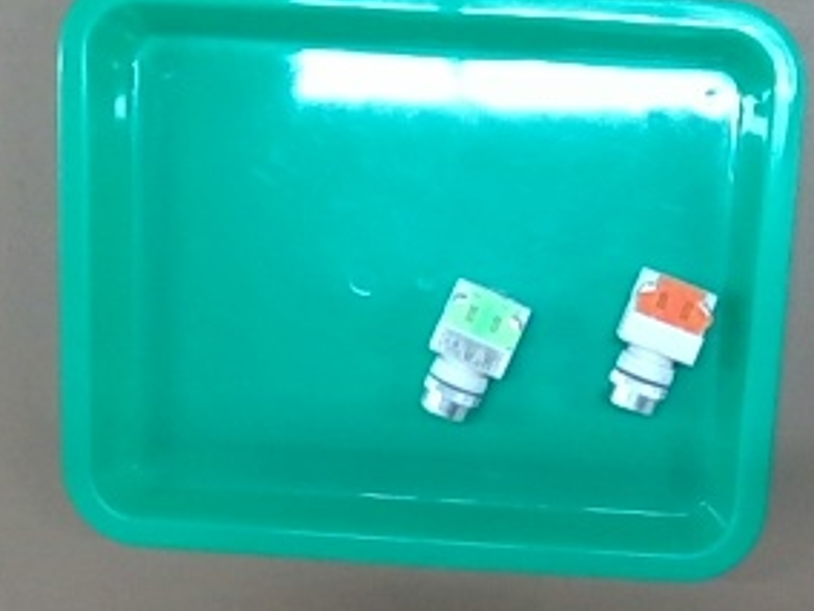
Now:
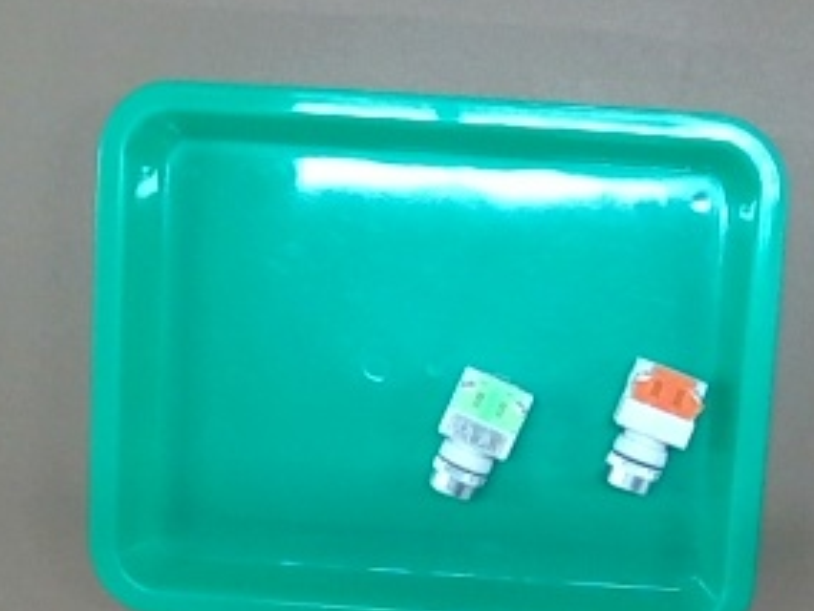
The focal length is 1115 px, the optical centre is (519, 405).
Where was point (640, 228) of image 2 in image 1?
[646, 127]
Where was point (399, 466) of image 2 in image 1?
[389, 385]
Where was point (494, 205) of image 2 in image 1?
[489, 104]
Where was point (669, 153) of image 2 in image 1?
[677, 44]
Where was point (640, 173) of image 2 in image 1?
[646, 67]
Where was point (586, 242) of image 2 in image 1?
[587, 143]
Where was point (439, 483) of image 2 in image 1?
[432, 403]
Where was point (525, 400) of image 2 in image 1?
[522, 314]
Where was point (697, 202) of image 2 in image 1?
[708, 98]
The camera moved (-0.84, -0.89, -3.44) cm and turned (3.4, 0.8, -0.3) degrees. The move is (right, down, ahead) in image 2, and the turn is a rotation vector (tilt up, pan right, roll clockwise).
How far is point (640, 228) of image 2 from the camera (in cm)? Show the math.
In image 1: (646, 127)
Lens distortion: small
With the camera's turn undone = (646, 127) rotated by (-3.4, -0.8, 0.3) degrees = (630, 197)
Disparity in y = 197 - 228 = -31 px
Pixels from centre = 197 - 405 = -208 px
Depth = (focal length * move down - pixels from centre * move ahead) / disparity = (1115 * (-0.89) - (-208) * (-3.44)) / (-31) = (-992.35 - 715.52) / (-31) = -1707.87 / (-31) = 55.1 cm
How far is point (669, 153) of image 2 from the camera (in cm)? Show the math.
In image 1: (677, 44)
Lens distortion: small
With the camera's turn undone = (677, 44) rotated by (-3.4, -0.8, 0.3) degrees = (660, 117)
Disparity in y = 117 - 153 = -36 px
Pixels from centre = 117 - 405 = -288 px
Depth = (focal length * move down - pixels from centre * move ahead) / disparity = (1115 * (-0.89) - (-288) * (-3.44)) / (-36) = (-992.35 - 990.72) / (-36) = -1983.07 / (-36) = 55.1 cm
